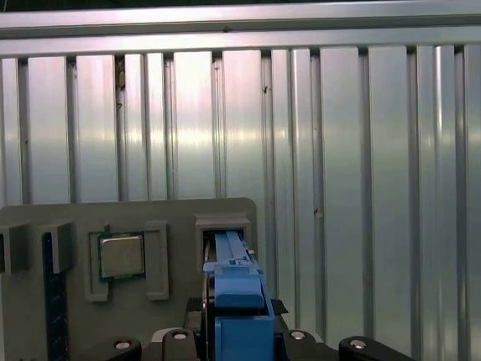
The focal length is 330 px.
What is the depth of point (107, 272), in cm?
25.4
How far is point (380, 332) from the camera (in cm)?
27.4
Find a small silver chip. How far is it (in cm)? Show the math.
Pixel: (122, 251)
Opposite edges: (99, 257), (143, 255)
Apparent size = √((143 - 99)² + (257 - 255)²) = 44 px
Actual size ≈ 3.3 cm
Distance from the camera = focal length × actual size / apparent size = 330 × 3.3 / 44 = 24.8 cm
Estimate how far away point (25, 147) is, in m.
0.276
